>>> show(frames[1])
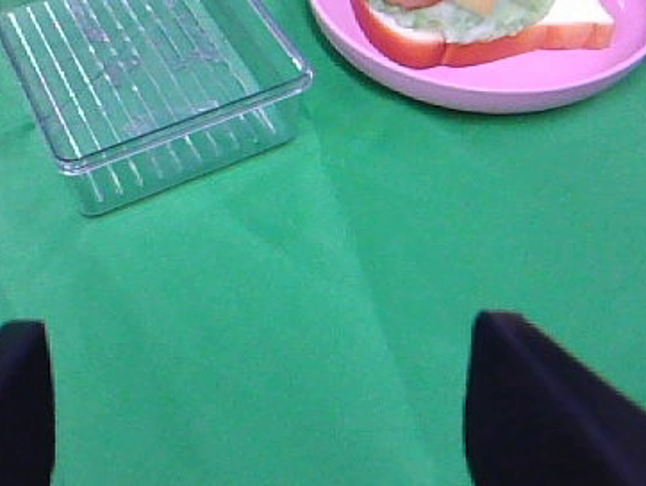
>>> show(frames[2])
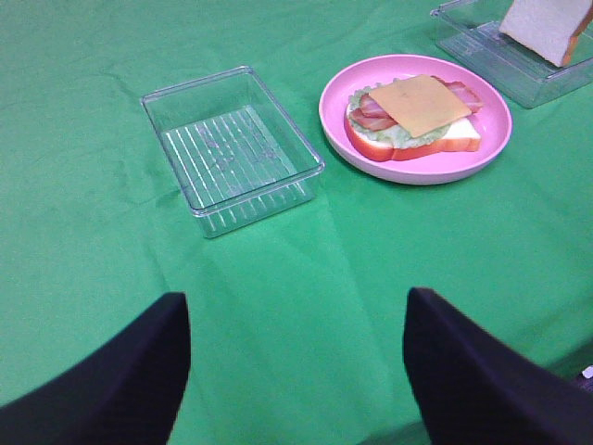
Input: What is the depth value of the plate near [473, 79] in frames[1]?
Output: 49.3 centimeters.
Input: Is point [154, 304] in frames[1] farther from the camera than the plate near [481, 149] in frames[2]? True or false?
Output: False.
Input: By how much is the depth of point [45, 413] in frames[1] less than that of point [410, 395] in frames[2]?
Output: 22.9 centimeters.
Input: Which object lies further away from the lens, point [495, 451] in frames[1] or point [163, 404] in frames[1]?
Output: Point [163, 404] in frames[1].
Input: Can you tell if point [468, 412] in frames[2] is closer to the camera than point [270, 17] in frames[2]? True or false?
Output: True.
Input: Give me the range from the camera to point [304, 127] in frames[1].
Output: 47.3 centimeters.
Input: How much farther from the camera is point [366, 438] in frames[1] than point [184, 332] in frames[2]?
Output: 26.4 centimeters.
